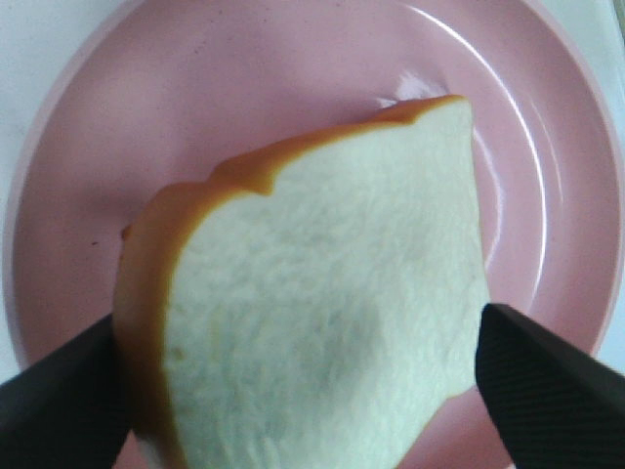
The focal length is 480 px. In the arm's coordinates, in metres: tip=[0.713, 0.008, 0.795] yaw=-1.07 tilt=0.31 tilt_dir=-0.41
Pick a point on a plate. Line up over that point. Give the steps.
Plate: pixel (186, 85)
Going straight down, the gripper lands at: (269, 274)
Offset right in the picture ~ -0.027 m
Offset up in the picture ~ 0.065 m
Picture right, in the arm's axes = (cos(yaw), sin(yaw)) = (cos(-1.07), sin(-1.07)) = (0.480, -0.877)
Picture up, in the arm's axes = (-sin(yaw), cos(yaw)) = (0.877, 0.480)
Move = offset right * picture right + offset up * picture up = -0.027 * (0.480, -0.877) + 0.065 * (0.877, 0.480) = (0.044, 0.055) m
New position = tip + move = (0.713, 0.008) + (0.044, 0.055) = (0.757, 0.063) m
Distance to move = sqrt(0.044**2 + 0.055**2) = 0.070 m
Already lined up (within 0.02 m)? 0.070 >= 0.02, so no
